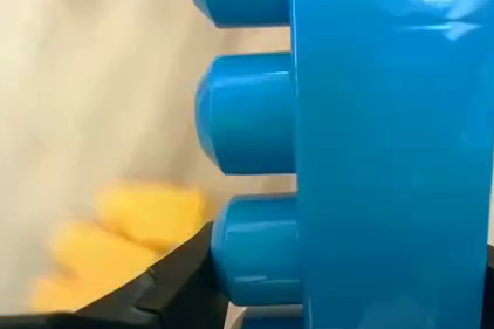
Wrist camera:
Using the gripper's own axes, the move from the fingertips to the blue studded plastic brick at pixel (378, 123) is 0.00 m right, 0.04 m up and 0.03 m back.
